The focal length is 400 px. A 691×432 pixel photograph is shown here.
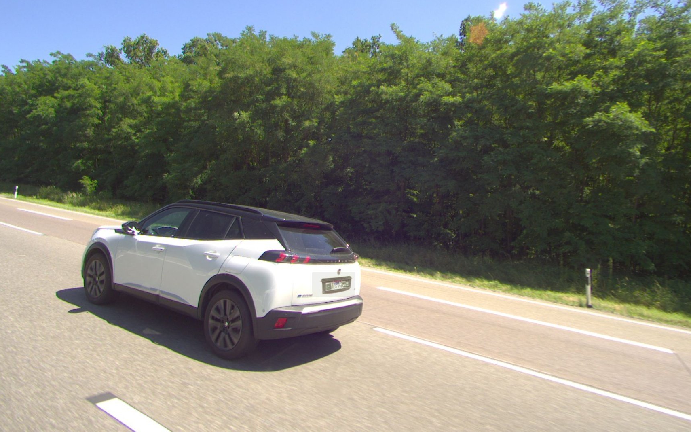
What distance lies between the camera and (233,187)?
1142 inches

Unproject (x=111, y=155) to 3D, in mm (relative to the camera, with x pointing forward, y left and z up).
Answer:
(47176, 26752, 6696)

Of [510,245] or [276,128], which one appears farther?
[276,128]

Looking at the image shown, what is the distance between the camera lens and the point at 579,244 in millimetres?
17128

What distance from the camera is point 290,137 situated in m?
27.5

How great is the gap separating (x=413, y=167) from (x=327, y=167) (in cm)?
595

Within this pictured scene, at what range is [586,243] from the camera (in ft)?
56.4

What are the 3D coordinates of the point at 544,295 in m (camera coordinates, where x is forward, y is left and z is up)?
(13.50, -6.91, -2.64)

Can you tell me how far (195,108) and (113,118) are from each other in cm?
1274

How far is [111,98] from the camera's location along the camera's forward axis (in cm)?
4130

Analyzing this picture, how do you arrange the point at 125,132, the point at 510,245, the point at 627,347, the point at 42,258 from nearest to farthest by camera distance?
the point at 627,347 < the point at 42,258 < the point at 510,245 < the point at 125,132

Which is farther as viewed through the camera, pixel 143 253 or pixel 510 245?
pixel 510 245

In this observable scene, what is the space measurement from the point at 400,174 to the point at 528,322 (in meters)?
13.8

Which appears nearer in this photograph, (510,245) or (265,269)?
(265,269)

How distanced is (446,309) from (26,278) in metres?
7.61

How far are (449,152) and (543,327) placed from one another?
1182 cm

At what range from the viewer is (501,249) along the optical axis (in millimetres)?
20216

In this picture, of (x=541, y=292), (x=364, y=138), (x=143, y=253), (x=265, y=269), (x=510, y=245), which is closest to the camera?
(x=265, y=269)

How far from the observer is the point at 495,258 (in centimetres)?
2056

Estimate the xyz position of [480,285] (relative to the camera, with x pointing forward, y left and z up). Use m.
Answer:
(14.41, -4.99, -2.48)

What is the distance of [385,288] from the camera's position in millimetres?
3322

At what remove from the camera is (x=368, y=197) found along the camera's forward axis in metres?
22.8

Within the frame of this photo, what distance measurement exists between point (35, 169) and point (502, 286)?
2143 inches
